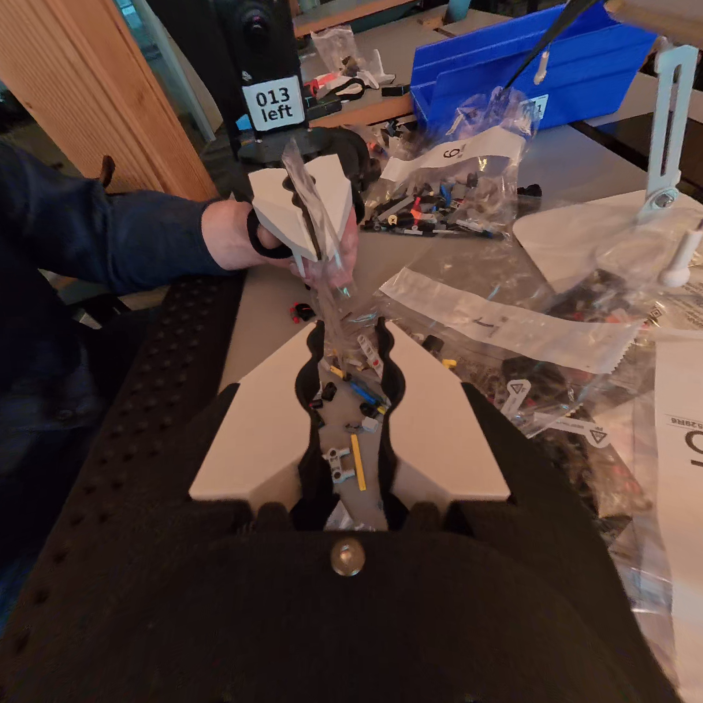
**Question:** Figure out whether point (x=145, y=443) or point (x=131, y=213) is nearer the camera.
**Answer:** point (x=145, y=443)

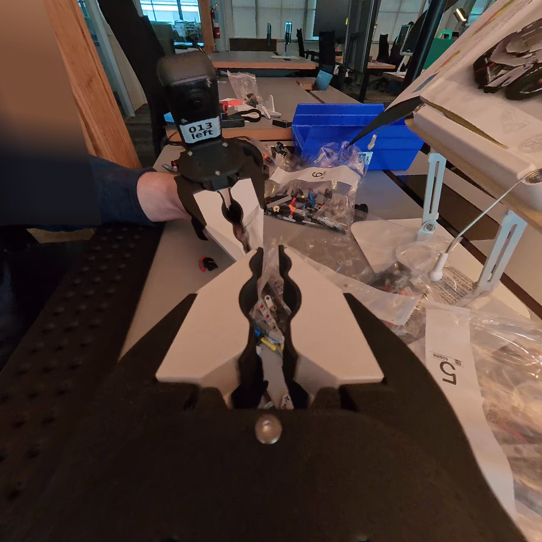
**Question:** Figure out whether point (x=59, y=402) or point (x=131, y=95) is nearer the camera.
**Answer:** point (x=59, y=402)

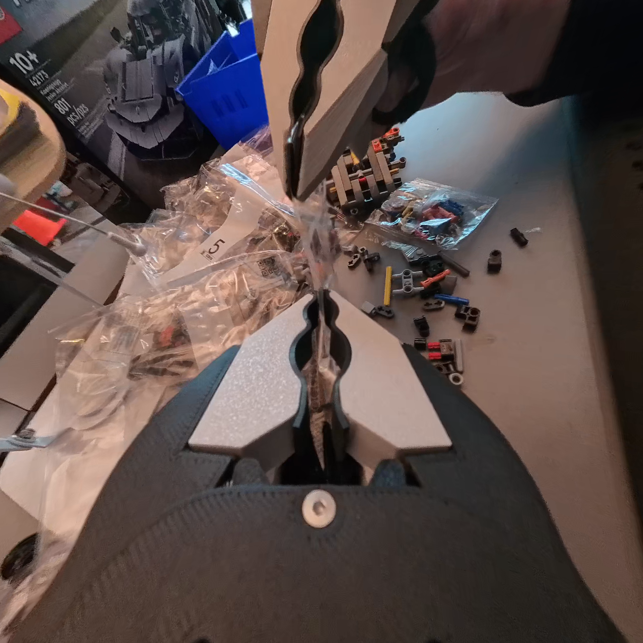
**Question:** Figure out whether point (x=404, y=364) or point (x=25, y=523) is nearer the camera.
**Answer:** point (x=404, y=364)

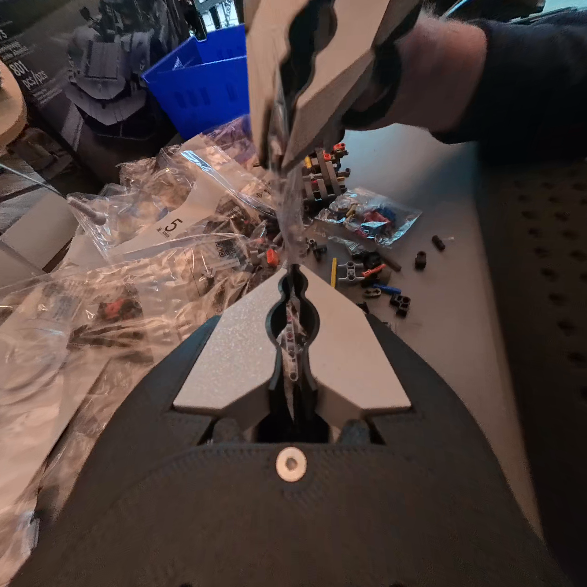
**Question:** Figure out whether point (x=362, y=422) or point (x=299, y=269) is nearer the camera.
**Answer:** point (x=362, y=422)

